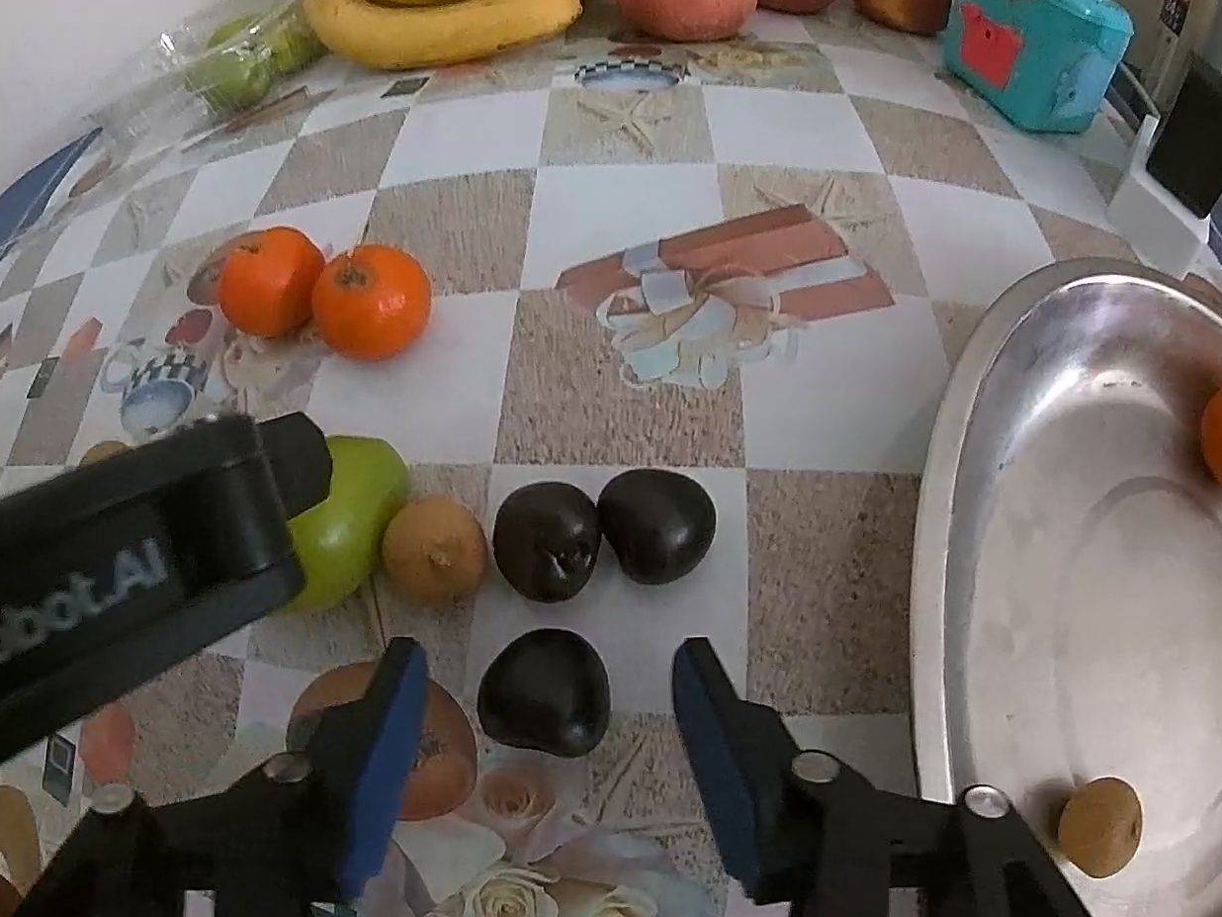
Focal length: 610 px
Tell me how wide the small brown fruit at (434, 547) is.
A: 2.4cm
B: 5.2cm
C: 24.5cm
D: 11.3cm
A
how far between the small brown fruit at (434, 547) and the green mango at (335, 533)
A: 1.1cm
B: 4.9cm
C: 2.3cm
C
